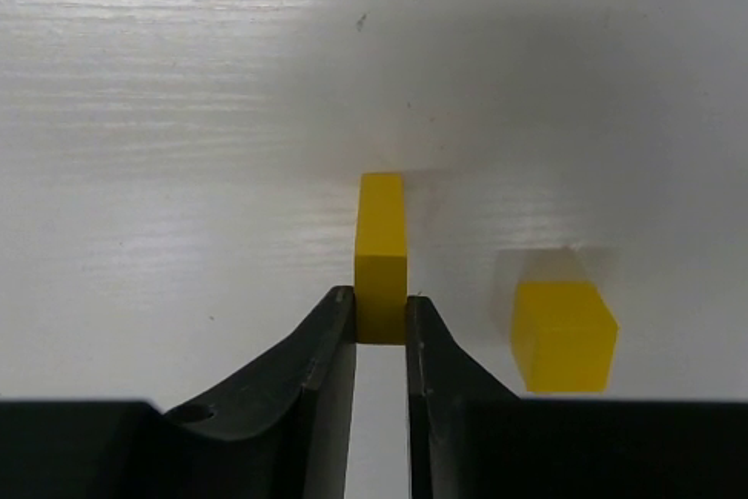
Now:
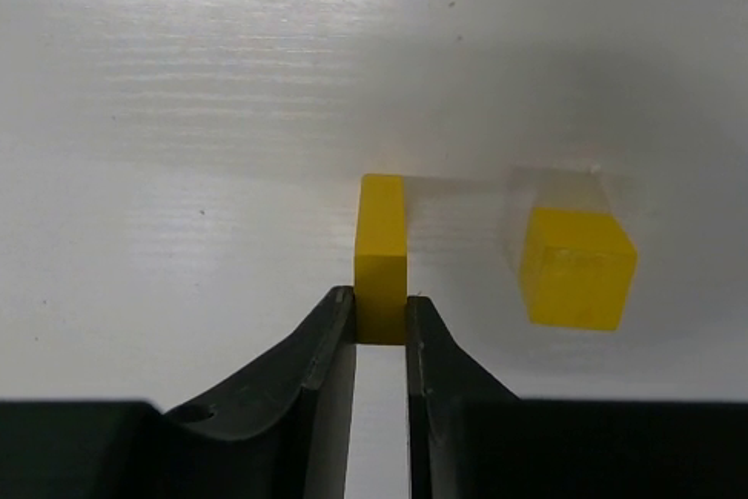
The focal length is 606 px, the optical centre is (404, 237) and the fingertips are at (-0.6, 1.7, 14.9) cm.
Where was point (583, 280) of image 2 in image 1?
[571, 352]
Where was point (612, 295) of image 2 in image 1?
[597, 362]
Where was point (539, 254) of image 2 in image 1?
[528, 327]
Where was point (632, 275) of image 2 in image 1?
[614, 346]
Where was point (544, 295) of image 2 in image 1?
[535, 366]
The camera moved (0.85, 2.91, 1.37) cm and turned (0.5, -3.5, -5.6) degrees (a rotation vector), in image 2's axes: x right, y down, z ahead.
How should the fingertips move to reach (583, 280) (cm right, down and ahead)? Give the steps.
Match in image 1: (571, 352)
Lens distortion: small
With the camera's turn undone = (571, 352) rotated by (-0.5, 3.5, 5.6) degrees = (599, 378)
Parallax in y = 378 - 280 = 98 px
Pixels from centre = 378 - 237 = 141 px
Depth = (focal length * move down - pixels from centre * move ahead) / parallax = (606 * 2.91 - 141 * 1.37) / 98 = (1763.46 - 193.17) / 98 = 1570.29 / 98 = 16.0 cm
Right of the camera = (x - centre x) * depth / focal length = (583 - 404) * 16.0 / 606 = 4.7 cm
Down from the camera = (y - centre y) * depth / focal length = (280 - 237) * 16.0 / 606 = 1.1 cm
Offset = (right, down, depth) - fingertips = (4.7, 1.1, 16.0) - (-0.6, 1.7, 14.9) = (5.3, -0.6, 1.1) cm
Between the fingers? no
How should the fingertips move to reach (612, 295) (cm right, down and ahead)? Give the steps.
Match in image 1: (597, 362)
Lens distortion: small
With the camera's turn undone = (597, 362) rotated by (-0.5, 3.5, 5.6) degrees = (625, 391)
Parallax in y = 391 - 295 = 96 px
Pixels from centre = 391 - 237 = 154 px
Depth = (focal length * move down - pixels from centre * move ahead) / parallax = (606 * 2.91 - 154 * 1.37) / 96 = (1763.46 - 210.98) / 96 = 1552.48 / 96 = 16.2 cm
Right of the camera = (x - centre x) * depth / focal length = (612 - 404) * 16.2 / 606 = 5.6 cm
Down from the camera = (y - centre y) * depth / focal length = (295 - 237) * 16.2 / 606 = 1.6 cm
Offset = (right, down, depth) - fingertips = (5.6, 1.6, 16.2) - (-0.6, 1.7, 14.9) = (6.2, -0.1, 1.3) cm
Between the fingers? no
